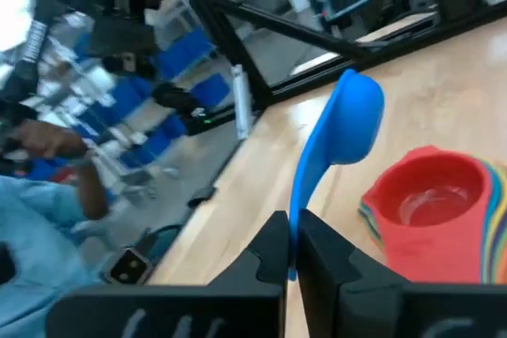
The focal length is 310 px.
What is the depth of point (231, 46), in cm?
58.3
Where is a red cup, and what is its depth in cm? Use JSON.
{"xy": [427, 197], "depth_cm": 18.6}
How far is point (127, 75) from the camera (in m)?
0.318
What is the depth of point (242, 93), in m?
0.599
